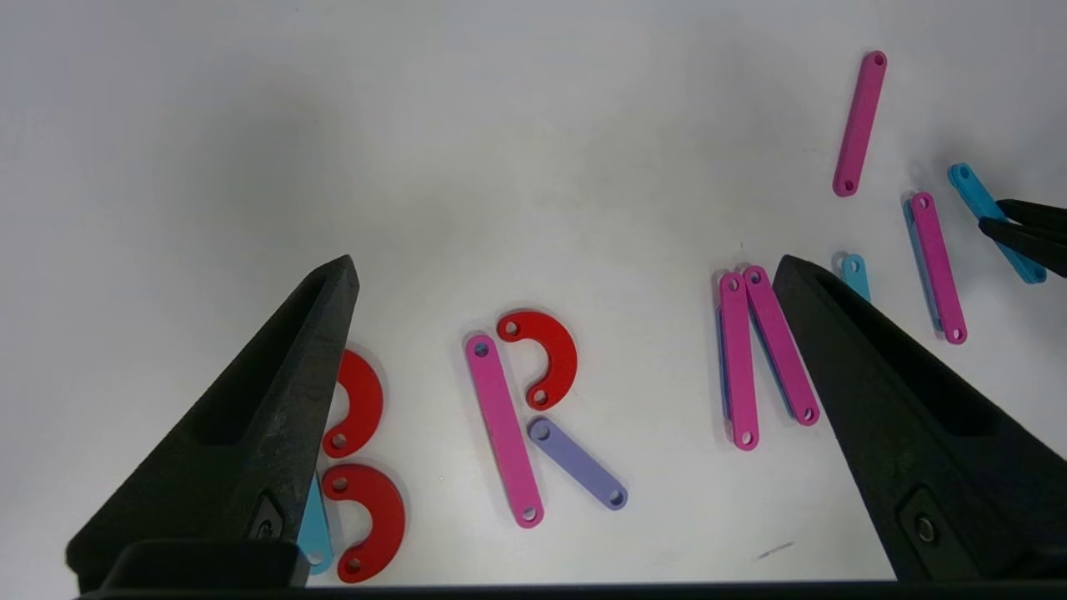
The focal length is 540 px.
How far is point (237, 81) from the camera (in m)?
0.338
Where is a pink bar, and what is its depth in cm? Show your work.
Position in the image: (483, 359)
Opposite edges: (476, 336), (532, 526)
Size in pixels = sqrt((532 - 476)**2 + (526 - 336)**2) = 198 px
Real size ~ 13.2 cm
Depth = focal length * real size / size in pixels = 540 * 13.2 / 198 = 36.0 cm
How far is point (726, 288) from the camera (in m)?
0.397
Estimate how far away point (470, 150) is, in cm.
36.7
